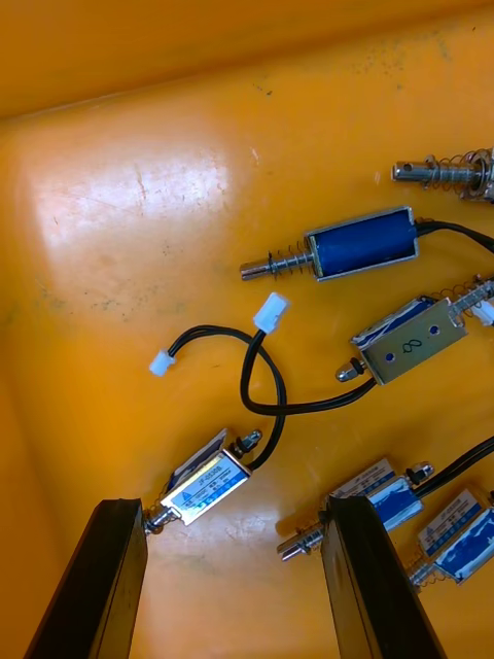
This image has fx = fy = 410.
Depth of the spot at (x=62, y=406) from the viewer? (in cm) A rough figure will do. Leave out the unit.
14
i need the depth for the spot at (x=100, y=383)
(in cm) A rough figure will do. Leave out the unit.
14
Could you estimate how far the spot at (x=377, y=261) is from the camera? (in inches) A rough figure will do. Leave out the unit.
5
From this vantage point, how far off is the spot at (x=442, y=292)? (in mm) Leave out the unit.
128
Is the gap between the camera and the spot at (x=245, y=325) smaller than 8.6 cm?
No.
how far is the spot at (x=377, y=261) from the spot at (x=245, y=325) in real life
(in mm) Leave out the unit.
46
